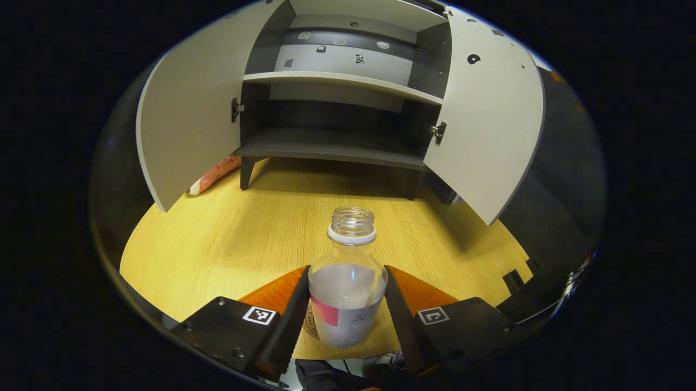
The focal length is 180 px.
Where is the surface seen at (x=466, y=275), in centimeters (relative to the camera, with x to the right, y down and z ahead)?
(21.8, 16.2, 23.4)

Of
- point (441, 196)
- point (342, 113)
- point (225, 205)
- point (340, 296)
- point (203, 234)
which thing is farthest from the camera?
point (342, 113)

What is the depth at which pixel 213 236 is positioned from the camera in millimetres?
228

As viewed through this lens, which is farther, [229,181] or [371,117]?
[371,117]

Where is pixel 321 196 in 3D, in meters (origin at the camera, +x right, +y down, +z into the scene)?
(-0.056, -0.004, 0.369)

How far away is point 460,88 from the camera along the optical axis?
0.220 metres

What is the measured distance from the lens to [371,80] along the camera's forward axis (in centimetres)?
25.1

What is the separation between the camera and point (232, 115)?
0.223 meters

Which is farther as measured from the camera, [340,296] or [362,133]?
[362,133]

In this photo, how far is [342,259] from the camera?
0.111 metres

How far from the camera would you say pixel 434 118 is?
1.055 feet

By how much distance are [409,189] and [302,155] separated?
265mm

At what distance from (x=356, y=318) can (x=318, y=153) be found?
0.285 meters

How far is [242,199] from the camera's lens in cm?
32.0

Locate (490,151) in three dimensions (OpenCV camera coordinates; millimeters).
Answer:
(212, -79, 185)

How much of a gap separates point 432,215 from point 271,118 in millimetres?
570

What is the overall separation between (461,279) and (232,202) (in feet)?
1.550

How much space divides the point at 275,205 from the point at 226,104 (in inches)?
9.42

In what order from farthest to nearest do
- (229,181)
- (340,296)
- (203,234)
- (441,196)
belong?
(441,196)
(229,181)
(203,234)
(340,296)

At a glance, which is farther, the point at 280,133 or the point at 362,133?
the point at 362,133

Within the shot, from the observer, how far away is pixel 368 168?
51.7cm

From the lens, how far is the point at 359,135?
46.7cm

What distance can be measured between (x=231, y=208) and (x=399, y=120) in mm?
552
